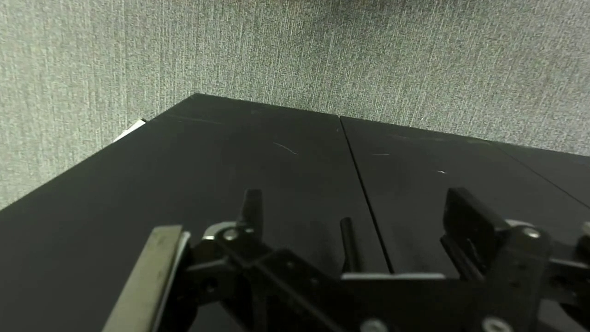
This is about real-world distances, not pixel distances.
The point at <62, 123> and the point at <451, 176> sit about 91.3 cm from each other.
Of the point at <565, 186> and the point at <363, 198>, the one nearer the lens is the point at <363, 198>.
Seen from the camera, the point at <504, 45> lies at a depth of 72.6 cm.
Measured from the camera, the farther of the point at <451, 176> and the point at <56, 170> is the point at <56, 170>.
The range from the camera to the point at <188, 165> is 40.3 cm.
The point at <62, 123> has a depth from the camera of 86.6 cm.
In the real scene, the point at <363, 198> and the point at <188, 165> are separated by 20.8 cm, point to point.
